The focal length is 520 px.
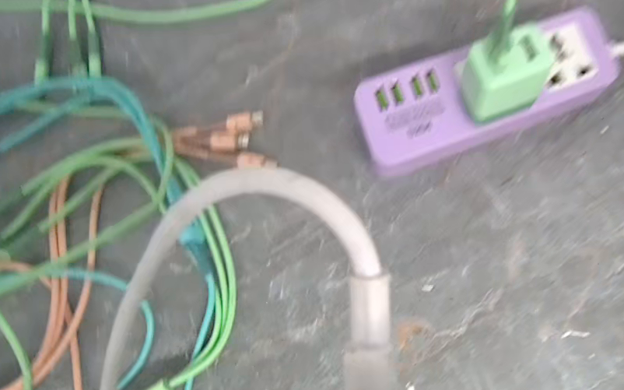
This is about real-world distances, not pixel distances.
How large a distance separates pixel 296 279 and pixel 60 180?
143 mm

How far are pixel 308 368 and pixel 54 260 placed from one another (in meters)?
0.15

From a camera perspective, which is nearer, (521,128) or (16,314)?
(521,128)

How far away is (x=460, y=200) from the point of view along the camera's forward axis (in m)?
0.31

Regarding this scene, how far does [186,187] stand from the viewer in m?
0.33

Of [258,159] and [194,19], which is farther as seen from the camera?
[194,19]

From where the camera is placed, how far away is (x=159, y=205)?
0.33 metres

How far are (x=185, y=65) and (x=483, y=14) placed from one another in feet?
0.64

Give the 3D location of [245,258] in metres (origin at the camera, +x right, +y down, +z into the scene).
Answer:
(-0.034, 0.034, 0.320)

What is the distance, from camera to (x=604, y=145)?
0.30m

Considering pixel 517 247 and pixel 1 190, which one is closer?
pixel 517 247

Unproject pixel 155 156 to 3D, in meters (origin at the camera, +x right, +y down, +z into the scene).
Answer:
(-0.083, -0.021, 0.320)

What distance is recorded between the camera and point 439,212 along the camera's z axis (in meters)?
0.31

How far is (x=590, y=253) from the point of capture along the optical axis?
0.29 meters

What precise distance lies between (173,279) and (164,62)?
0.12 meters

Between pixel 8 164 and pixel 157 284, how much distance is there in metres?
0.11

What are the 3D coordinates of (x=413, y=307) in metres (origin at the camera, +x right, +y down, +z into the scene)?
(0.061, 0.061, 0.303)

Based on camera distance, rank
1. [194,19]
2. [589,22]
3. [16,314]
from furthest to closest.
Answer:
[194,19] → [16,314] → [589,22]

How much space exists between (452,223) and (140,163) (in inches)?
7.42

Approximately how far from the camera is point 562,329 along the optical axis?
0.945 ft

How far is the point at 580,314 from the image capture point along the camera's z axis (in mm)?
288

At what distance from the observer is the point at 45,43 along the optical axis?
0.35 m

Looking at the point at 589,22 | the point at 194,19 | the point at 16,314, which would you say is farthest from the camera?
the point at 194,19
